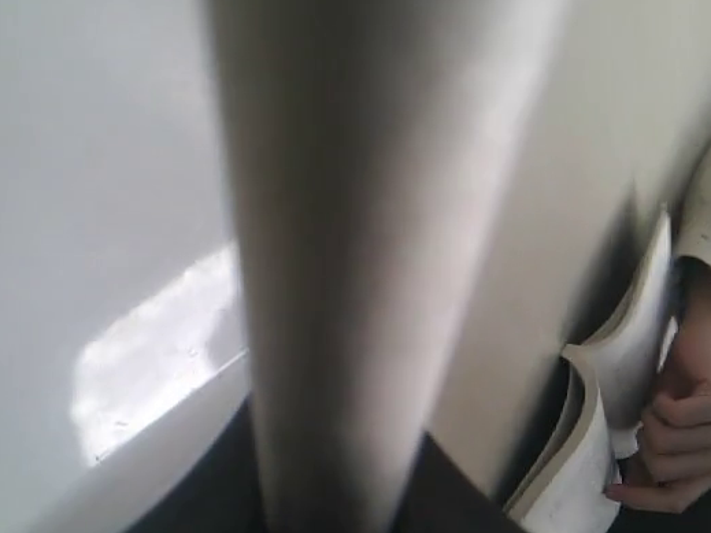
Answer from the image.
Tell me if pixel (129, 156) is farther away than pixel (682, 347).
Answer:
nope
What's the range from the camera to pixel (488, 362)? Round it.
Answer:
14 inches
So how far away from us is pixel (591, 463) in this picture? Round it.
Answer:
17 inches
Which sits in front relative to the camera, pixel (676, 104) or pixel (578, 444)?
Answer:
pixel (578, 444)
Is the separation between pixel (660, 156) and the camera under 13 inches?
Answer:
nope
